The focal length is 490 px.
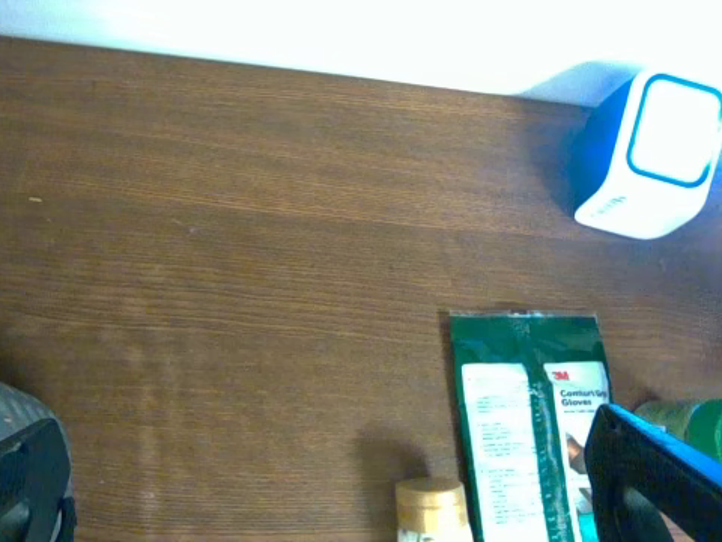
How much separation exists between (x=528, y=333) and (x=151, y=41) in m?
0.419

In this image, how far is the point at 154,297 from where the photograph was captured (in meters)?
0.370

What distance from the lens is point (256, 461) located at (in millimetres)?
354

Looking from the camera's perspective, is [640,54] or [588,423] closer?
[588,423]

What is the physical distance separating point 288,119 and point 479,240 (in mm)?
204

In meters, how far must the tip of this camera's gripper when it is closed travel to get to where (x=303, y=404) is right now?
0.289

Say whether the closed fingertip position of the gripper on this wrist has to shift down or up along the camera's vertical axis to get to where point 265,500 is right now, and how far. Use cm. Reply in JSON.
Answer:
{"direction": "down", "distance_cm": 13.3}

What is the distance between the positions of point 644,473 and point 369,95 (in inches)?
17.28

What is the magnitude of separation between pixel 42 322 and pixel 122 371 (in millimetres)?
71

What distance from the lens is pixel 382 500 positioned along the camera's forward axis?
1.204ft

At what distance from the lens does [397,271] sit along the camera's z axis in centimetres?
42.2

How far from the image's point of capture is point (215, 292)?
0.382 m

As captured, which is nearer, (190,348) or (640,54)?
(190,348)

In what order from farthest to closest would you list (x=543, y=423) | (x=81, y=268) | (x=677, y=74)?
(x=677, y=74), (x=543, y=423), (x=81, y=268)

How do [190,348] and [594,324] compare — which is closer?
[190,348]

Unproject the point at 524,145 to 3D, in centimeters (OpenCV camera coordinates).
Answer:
(15.7, -12.2, 48.9)

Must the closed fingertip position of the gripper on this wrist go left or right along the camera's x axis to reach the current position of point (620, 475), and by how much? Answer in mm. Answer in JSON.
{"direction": "right", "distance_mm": 51}

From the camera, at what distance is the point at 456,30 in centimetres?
42.4

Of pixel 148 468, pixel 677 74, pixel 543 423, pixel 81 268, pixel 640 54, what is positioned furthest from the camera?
pixel 640 54

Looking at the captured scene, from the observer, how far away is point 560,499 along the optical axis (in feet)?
1.258

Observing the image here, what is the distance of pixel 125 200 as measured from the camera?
38.6 centimetres

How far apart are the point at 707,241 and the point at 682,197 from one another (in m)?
0.111

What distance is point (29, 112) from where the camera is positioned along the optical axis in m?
0.390

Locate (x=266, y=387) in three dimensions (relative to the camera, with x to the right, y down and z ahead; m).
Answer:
(-0.073, 0.089, 0.370)

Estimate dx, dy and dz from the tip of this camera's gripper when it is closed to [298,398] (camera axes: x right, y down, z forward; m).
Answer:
(-0.039, 0.064, 0.279)

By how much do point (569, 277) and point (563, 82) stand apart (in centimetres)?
19.2

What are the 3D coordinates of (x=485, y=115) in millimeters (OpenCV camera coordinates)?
(120, -152, 490)
